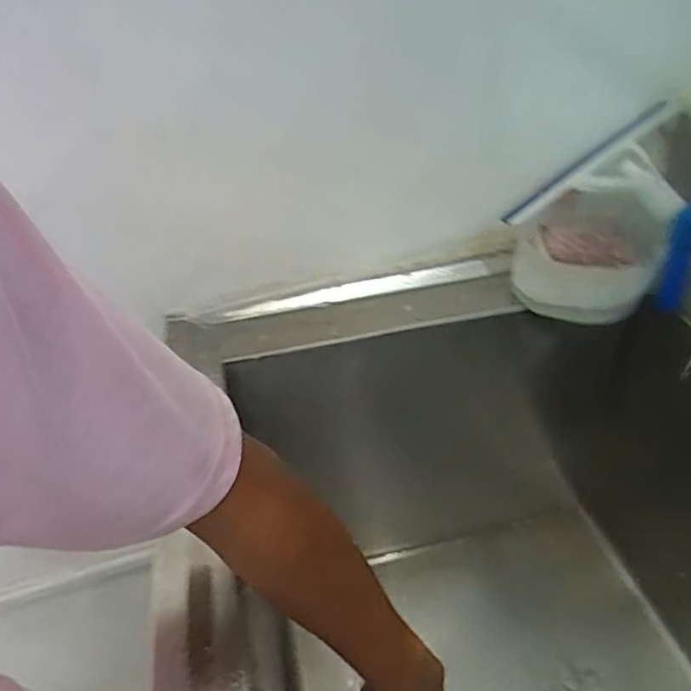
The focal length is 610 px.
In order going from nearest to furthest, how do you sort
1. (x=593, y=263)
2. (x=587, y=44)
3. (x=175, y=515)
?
(x=175, y=515) → (x=587, y=44) → (x=593, y=263)

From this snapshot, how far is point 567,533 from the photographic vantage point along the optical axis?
830 millimetres

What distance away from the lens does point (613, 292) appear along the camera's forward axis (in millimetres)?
618

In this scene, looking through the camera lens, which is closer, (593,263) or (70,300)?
(70,300)

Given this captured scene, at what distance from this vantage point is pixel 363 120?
0.89m

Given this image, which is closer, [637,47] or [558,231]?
[637,47]

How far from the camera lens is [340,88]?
31.92 inches

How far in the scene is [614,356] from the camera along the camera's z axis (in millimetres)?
729

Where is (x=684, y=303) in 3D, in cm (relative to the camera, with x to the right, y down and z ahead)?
(34.6, -4.2, 61.4)

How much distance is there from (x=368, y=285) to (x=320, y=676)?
498 mm

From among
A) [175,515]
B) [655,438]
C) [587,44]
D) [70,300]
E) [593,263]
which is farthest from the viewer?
[655,438]

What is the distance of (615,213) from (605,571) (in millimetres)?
464

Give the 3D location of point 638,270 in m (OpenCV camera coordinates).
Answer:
(0.304, -0.077, 0.625)

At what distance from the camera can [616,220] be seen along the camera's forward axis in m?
0.65

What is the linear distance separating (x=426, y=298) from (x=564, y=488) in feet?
1.50

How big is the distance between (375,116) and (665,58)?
0.38 meters

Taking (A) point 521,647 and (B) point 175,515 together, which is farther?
(A) point 521,647

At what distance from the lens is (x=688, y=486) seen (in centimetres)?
85.4

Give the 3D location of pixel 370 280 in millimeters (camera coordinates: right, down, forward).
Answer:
(30, -75, 701)

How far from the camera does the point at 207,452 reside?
0.997ft

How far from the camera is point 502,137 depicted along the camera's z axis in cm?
82.7

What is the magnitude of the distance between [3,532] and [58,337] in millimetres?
92

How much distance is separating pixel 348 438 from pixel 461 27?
2.208 feet
